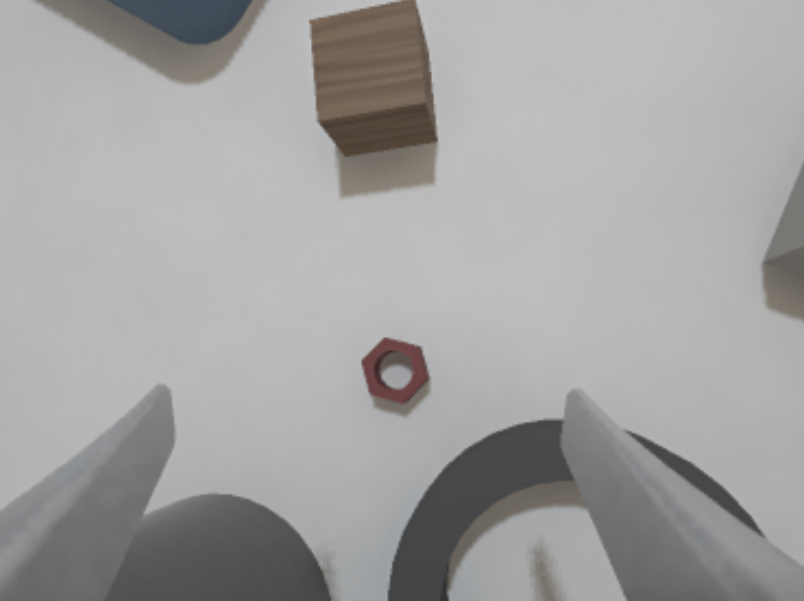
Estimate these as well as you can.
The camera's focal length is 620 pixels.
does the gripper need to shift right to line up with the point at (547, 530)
Yes
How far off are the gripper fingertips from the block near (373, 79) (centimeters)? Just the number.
11.9
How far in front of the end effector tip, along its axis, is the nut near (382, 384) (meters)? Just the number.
0.091
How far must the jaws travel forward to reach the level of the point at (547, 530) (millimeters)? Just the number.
67
